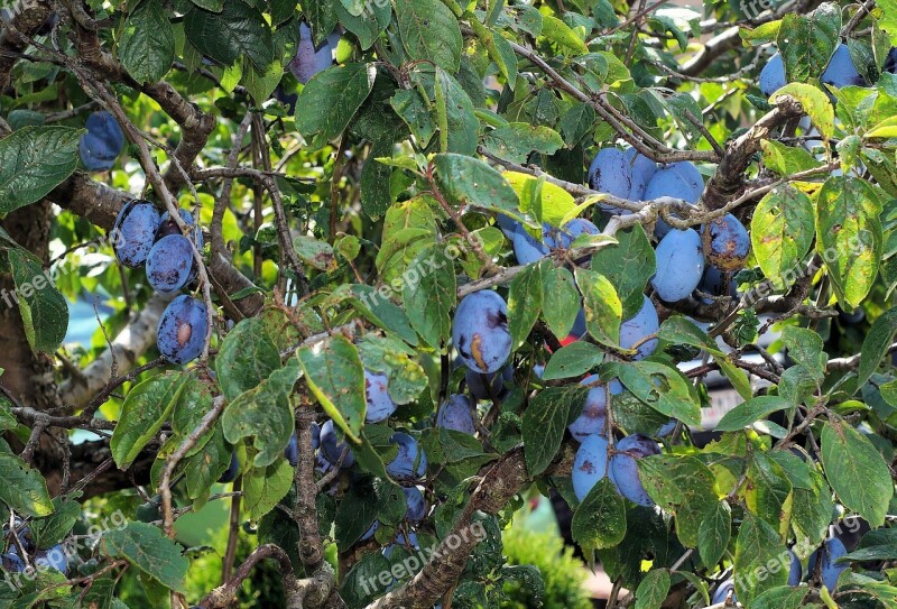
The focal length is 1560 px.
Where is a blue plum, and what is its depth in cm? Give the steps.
Location: (482, 331)
Edges: (481, 291), (484, 372)
Apparent size = sqrt((484 - 481)^2 + (372 - 291)^2) = 81 px
Real size: about 4.0 cm
Distance = focal length * real size / apparent size = 1560 * 4.0 / 81 = 77.0 cm
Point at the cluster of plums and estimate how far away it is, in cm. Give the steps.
Location: (165, 273)
Edges: (139, 200), (194, 358)
Apparent size = sqrt((194 - 139)^2 + (358 - 200)^2) = 167 px
Real size: about 9.5 cm
Distance = focal length * real size / apparent size = 1560 * 9.5 / 167 = 88.7 cm
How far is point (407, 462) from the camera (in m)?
0.947
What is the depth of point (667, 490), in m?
0.760
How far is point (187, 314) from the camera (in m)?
0.882
